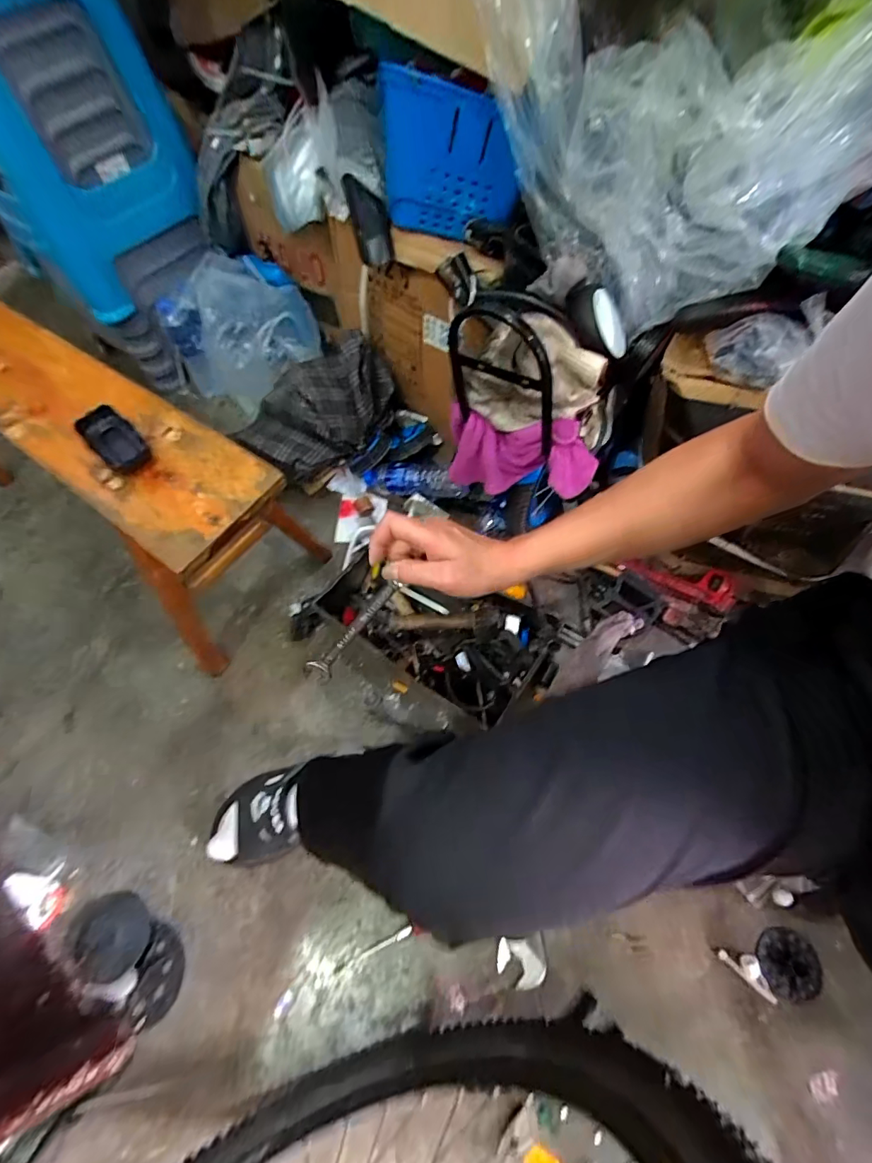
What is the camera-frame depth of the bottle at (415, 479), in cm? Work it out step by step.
Opposite edges: (367, 487), (467, 487)
Actual span across the view ≈ 19.8 cm
Apparent span = 467 - 367 = 100 px
Focal length ≈ 470 px
Distance = focal length × actual span / apparent span = 470 × 19.8 / 100 = 93.1 cm
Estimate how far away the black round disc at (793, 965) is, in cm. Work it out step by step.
Opposite edges: (788, 927), (788, 1002)
Actual span across the view ≈ 9.5 cm
Apparent span = 1002 - 927 = 75 px
Distance = focal length × actual span / apparent span = 470 × 9.5 / 75 = 59.5 cm
